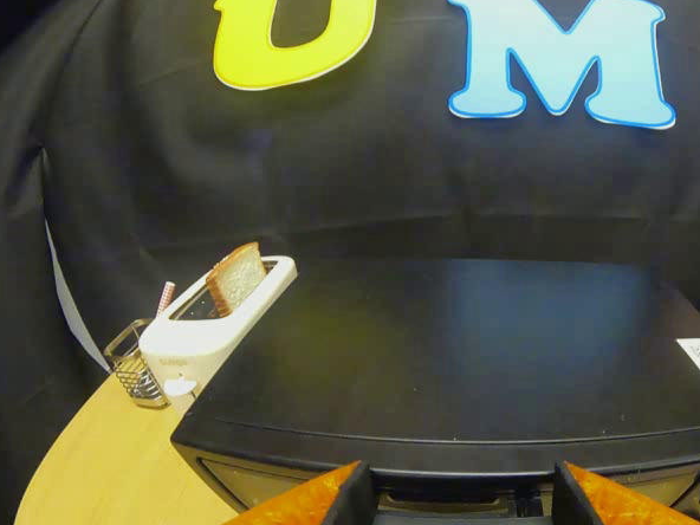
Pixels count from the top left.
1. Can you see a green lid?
No.
2. Locate the white pop-up toaster and estimate the distance from the camera (m).
215,338, 0.304m
3. Which is the closer of the two, the spot at pixel 160,278 or the spot at pixel 532,150?
The spot at pixel 532,150.
